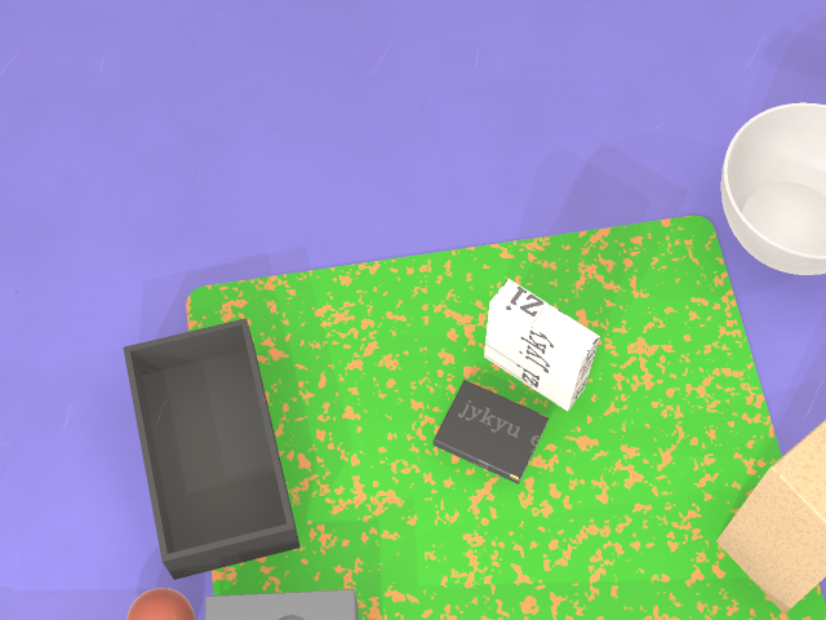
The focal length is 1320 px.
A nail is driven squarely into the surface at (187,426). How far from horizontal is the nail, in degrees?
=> 90°
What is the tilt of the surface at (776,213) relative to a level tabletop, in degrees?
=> 0°
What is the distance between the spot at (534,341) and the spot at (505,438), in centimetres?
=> 6.2 cm
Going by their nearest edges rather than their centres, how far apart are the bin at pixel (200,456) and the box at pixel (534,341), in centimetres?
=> 12.3 cm
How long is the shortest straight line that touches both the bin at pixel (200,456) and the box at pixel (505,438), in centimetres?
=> 8.2 cm
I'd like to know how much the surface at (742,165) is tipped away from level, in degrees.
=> 67°
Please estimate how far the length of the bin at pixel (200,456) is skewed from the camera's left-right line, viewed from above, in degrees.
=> 75°
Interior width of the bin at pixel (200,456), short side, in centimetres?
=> 6.0 cm
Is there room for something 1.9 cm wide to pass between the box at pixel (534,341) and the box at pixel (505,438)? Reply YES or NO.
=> NO
